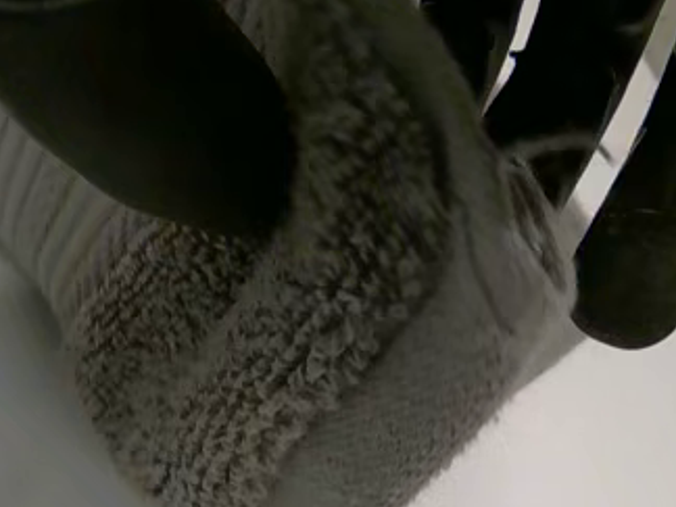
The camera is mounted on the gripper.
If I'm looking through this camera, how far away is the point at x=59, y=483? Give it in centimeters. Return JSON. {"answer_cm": 15.7}
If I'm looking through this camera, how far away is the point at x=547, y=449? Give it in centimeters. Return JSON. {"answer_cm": 29.2}
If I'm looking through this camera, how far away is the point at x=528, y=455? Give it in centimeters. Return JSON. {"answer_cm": 28.1}
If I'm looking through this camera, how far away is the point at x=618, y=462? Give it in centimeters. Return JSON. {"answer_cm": 32.5}
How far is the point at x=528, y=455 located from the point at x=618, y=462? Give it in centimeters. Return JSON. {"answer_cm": 6.6}
